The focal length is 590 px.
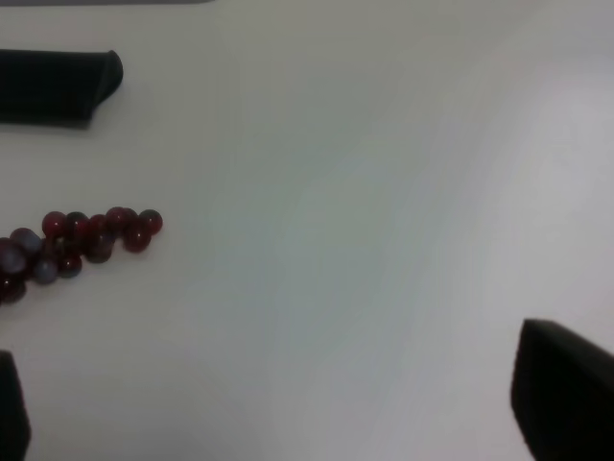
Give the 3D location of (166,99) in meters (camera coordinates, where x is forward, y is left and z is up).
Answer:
(0.519, 0.128, 0.126)

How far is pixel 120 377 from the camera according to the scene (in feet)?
1.242

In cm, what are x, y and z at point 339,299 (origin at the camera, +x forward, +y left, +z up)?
(40.6, -1.9, -3.9)

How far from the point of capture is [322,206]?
45.0 centimetres

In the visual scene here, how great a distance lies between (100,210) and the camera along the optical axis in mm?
454

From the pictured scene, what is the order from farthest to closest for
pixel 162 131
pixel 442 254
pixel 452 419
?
pixel 162 131 > pixel 442 254 > pixel 452 419

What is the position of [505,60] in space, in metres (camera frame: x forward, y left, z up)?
(0.535, -0.174, 0.165)

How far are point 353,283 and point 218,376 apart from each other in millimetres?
111

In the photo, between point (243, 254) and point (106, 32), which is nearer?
point (243, 254)

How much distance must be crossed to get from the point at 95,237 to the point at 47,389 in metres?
0.103

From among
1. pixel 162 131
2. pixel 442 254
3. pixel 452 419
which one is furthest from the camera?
pixel 162 131

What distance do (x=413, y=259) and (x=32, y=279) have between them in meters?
0.262

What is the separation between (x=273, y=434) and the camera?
1.168 feet

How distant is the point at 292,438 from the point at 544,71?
38.6 cm

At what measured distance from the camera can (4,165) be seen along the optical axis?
0.481 m

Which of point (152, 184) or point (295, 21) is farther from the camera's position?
point (295, 21)

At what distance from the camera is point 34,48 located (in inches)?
22.16

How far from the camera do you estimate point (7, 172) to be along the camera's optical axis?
47.7 cm

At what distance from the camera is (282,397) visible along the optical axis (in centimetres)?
36.8

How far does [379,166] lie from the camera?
471 millimetres

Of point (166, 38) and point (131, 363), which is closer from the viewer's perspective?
point (131, 363)

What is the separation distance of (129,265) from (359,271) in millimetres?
166

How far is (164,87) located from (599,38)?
0.401 m
